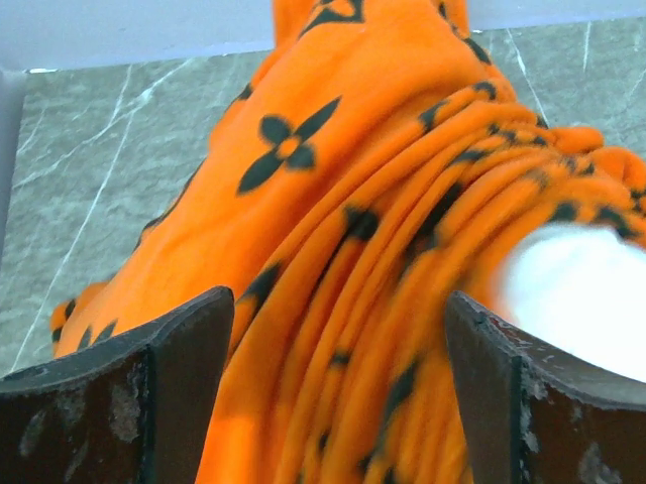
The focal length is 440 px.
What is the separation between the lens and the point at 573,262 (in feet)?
0.530

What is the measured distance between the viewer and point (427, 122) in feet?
0.625

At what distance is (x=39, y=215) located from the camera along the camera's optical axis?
1.494 ft

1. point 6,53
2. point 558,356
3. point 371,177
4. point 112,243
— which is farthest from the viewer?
point 6,53

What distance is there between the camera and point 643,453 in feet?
0.158

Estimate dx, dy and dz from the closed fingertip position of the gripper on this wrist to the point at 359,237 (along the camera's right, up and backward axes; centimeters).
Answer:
(1.0, 2.0, -2.9)

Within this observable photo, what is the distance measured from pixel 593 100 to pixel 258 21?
14.17 inches

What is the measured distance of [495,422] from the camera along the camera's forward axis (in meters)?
0.091

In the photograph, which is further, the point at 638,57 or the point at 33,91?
the point at 33,91

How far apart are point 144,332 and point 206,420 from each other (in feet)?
0.124

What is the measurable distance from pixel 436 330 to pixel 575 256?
6.3 centimetres

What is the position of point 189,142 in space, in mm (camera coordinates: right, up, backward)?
(-138, 103, -463)

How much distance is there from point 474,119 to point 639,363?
11.5 cm

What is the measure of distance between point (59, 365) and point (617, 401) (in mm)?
93

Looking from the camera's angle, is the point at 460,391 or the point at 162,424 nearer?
the point at 162,424

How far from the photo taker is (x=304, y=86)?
0.209 meters

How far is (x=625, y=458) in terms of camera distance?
0.167ft

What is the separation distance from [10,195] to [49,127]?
0.280 ft

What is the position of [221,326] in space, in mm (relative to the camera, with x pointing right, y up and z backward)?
(-31, -26, -137)

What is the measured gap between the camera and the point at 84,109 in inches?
19.17

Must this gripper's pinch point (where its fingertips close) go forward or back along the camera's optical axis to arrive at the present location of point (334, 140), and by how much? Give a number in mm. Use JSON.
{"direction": "forward", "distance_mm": 43}

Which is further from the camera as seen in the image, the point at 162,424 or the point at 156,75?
the point at 156,75

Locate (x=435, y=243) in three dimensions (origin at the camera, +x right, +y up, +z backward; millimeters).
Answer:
(45, -1, -169)

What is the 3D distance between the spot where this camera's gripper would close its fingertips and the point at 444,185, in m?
0.066

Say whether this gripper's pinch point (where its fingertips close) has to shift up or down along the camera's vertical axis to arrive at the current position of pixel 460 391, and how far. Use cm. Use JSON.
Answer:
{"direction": "down", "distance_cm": 2.4}

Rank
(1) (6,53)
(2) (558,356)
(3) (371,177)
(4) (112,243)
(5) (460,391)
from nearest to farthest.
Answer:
(2) (558,356) < (5) (460,391) < (3) (371,177) < (4) (112,243) < (1) (6,53)

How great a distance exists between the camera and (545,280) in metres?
0.160
